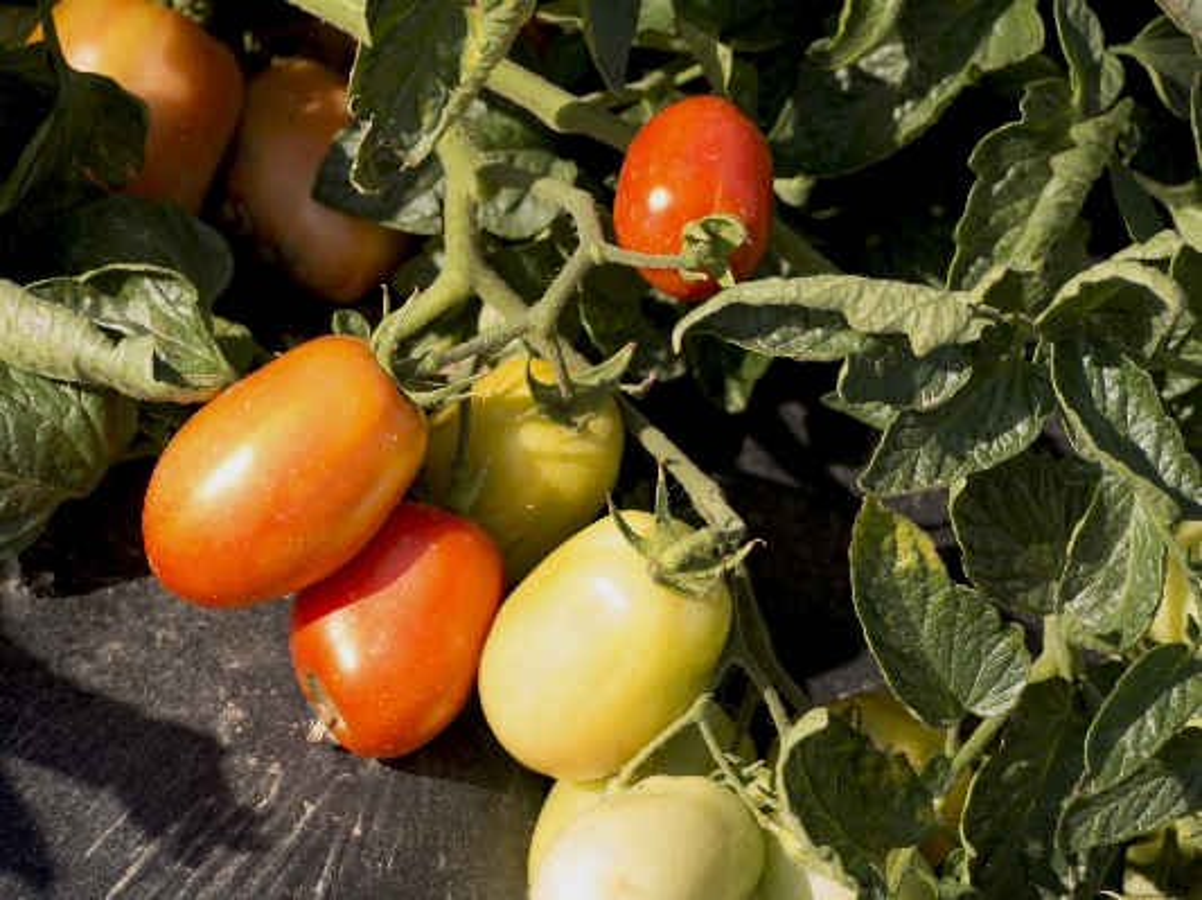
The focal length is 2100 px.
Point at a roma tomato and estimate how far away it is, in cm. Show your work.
Position in the image: (283, 477)
Endpoints: (161, 580), (391, 382)
Size in the image = sqrt((391 - 161)**2 + (580 - 382)**2) = 303 px
Real size ~ 7.0 cm
Depth = focal length * real size / size in the image = 2100 * 7.0 / 303 = 48.5 cm
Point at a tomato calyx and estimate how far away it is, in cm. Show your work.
Position in the image: (679, 551)
Endpoints: (610, 504), (722, 578)
Size in the image = sqrt((722 - 610)**2 + (578 - 504)**2) = 134 px
Real size ~ 3.2 cm
Depth = focal length * real size / size in the image = 2100 * 3.2 / 134 = 50.1 cm
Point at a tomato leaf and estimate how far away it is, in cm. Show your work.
Position in the image: (840, 296)
Endpoints: (682, 319), (970, 312)
Size in the image = sqrt((970 - 682)**2 + (319 - 312)**2) = 288 px
Real size ~ 6.3 cm
Depth = focal length * real size / size in the image = 2100 * 6.3 / 288 = 45.9 cm
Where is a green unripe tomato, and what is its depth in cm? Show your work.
Position in the image: (596, 655)
Endpoints: (513, 754), (688, 531)
Size in the image = sqrt((688 - 513)**2 + (754 - 531)**2) = 283 px
Real size ~ 6.7 cm
Depth = focal length * real size / size in the image = 2100 * 6.7 / 283 = 49.7 cm
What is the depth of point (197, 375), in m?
0.506
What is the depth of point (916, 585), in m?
0.495
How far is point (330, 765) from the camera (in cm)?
51.9
